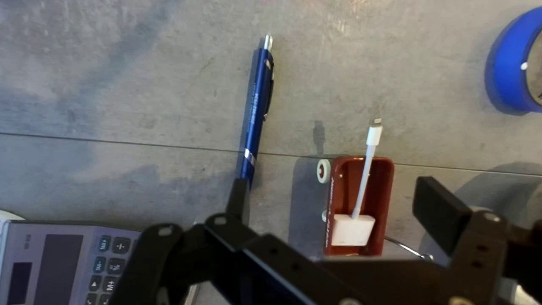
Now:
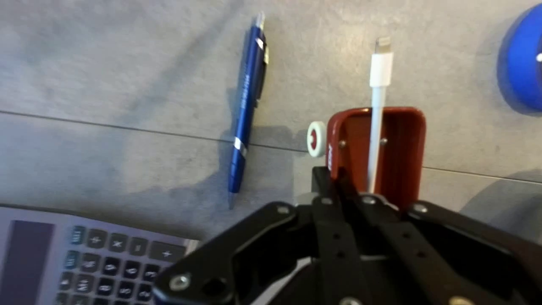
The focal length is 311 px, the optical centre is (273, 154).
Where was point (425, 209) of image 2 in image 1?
on the gripper
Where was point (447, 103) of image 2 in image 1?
[438, 108]
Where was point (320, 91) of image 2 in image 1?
[322, 102]
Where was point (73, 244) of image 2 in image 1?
[100, 251]
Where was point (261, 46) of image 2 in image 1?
[268, 67]
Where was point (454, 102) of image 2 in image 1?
[445, 106]
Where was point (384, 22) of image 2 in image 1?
[382, 36]
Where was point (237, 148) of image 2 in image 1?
[247, 158]
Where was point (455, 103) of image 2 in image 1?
[445, 107]
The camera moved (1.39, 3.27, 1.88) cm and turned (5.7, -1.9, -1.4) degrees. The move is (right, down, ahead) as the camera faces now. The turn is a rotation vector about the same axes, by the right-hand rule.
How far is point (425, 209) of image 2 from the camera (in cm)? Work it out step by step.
Same point in image 1: it moves with the camera, so can't triangulate
Depth by eye ≈ 11.9 cm
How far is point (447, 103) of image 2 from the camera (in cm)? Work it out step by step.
Same point in image 1: (438, 108)
Lens distortion: small
With the camera's turn undone = (438, 108) rotated by (-5.7, 1.9, 1.4) degrees = (451, 143)
Parallax in y = 143 − 103 = 40 px
Pixels from centre = 143 − 154 = -11 px
Depth = (focal length × move down − pixels from centre × move ahead) / parallax = (311 × 3.27 − (-11) × 1.88) / 40 = (1016.97 − (-20.68)) / 40 = 1037.65 / 40 = 25.9 cm
